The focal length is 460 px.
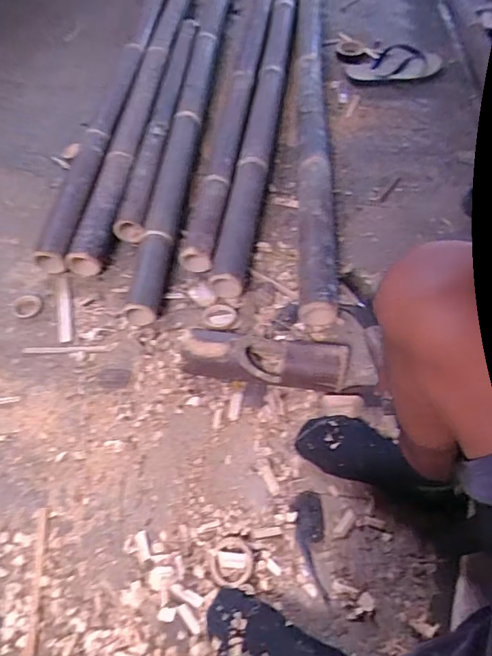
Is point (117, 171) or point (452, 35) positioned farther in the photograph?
point (452, 35)

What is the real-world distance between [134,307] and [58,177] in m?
0.53

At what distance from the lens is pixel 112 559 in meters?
0.66

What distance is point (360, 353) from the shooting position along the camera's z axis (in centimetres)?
83.4

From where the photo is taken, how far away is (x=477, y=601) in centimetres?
53.7

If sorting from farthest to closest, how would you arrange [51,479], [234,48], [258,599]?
[234,48] > [51,479] > [258,599]

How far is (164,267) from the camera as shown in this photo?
925 mm

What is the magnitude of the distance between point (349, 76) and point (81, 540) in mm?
1302

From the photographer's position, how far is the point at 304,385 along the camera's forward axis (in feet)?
2.59

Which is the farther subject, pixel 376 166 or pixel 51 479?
pixel 376 166

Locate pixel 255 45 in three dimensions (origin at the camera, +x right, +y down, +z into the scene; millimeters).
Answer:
(30, -876, 1428)

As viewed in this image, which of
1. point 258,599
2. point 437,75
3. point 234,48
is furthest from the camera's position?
point 234,48

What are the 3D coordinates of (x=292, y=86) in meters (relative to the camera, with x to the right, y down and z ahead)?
(0.122, -0.634, 1.211)

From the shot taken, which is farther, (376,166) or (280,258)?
(376,166)

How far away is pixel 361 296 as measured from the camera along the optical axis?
0.92 m

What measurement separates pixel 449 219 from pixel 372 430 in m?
0.54

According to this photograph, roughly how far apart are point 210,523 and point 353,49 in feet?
4.61

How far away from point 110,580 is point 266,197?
0.83m

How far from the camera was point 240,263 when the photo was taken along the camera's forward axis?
3.126ft

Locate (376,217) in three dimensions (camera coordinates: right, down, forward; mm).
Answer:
(291, -247, 1032)

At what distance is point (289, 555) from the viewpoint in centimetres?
66.0

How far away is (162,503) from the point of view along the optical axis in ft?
2.32

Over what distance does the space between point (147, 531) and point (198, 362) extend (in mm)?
273
